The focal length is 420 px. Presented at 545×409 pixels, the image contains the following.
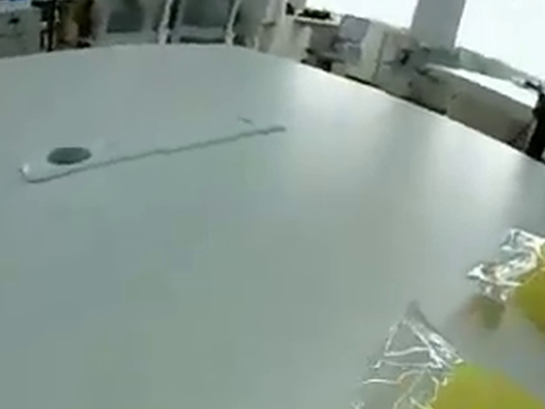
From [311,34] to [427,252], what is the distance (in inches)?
182.53

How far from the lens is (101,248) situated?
0.772ft

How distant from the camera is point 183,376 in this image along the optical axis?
0.17 m

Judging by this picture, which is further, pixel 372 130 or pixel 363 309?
pixel 372 130

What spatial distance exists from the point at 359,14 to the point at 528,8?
7.114 feet

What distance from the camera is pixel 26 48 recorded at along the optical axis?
7.822 ft

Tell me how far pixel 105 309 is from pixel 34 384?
5.6 centimetres

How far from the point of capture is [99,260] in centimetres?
22.4

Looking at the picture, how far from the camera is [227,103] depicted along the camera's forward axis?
21.74 inches

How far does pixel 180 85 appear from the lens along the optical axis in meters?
0.60

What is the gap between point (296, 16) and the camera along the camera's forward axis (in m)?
4.36

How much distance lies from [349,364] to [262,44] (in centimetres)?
368.5

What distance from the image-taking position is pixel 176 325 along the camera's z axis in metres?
0.19

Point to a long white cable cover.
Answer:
(144, 148)

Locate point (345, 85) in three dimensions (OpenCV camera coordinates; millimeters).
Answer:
(149, -251, 840)

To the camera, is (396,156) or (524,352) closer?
(524,352)

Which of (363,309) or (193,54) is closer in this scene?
(363,309)

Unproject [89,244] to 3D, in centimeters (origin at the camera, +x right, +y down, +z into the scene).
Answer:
(-11.2, 2.3, 23.6)
